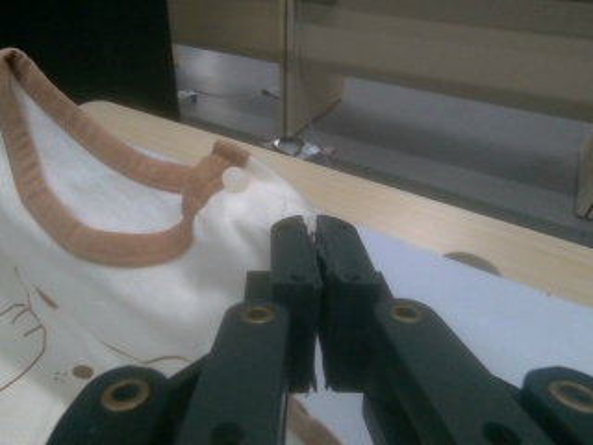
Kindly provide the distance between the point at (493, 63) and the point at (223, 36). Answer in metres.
1.09
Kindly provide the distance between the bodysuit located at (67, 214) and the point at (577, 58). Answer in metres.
1.50
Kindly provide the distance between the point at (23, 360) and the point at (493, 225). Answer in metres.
0.37
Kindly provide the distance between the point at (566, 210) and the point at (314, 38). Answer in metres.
1.14
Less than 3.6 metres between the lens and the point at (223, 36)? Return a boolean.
true
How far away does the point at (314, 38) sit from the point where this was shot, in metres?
1.58
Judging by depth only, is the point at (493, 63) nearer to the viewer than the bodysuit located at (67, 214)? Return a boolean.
false
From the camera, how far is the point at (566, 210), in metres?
1.51
